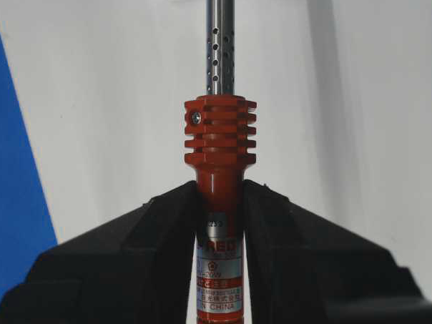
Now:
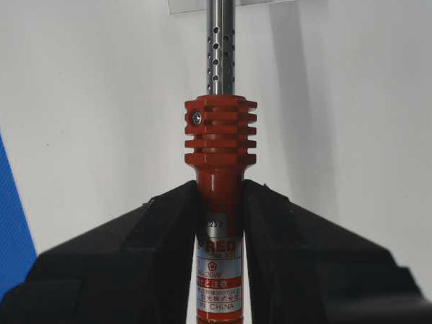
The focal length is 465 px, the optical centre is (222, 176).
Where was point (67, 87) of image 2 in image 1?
[80, 64]
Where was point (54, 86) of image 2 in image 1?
[69, 63]
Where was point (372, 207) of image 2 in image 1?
[353, 171]
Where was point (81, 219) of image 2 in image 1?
[91, 185]
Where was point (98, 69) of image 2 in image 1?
[107, 48]
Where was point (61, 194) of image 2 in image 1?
[74, 162]
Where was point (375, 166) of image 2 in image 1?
[354, 133]
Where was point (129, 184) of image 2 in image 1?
[134, 152]
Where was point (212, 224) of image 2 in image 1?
moved
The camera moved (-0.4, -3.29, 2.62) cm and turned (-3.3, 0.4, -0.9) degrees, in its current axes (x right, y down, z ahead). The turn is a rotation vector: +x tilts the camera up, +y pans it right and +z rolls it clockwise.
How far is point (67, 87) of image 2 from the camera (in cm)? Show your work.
Same point in image 1: (80, 64)
Lens distortion: small
Corrected for the turn = (80, 64) rotated by (3.3, -0.4, 0.9) degrees = (76, 33)
Shift in y = 33 - 87 = -54 px
Pixels from centre = 33 - 176 = -143 px
Depth = (focal length · move down - pixels from centre · move ahead) / shift = (465 · (-3.29) - (-143) · 2.62) / (-54) = (-1529.85 - (-374.66)) / (-54) = -1155.19 / (-54) = 21.4 cm
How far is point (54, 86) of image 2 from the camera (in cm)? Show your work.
Same point in image 1: (69, 63)
Lens distortion: small
Corrected for the turn = (69, 63) rotated by (3.3, -0.4, 0.9) degrees = (65, 31)
Shift in y = 31 - 86 = -55 px
Pixels from centre = 31 - 176 = -145 px
Depth = (focal length · move down - pixels from centre · move ahead) / shift = (465 · (-3.29) - (-145) · 2.62) / (-55) = (-1529.85 - (-379.9)) / (-55) = -1149.95 / (-55) = 20.9 cm
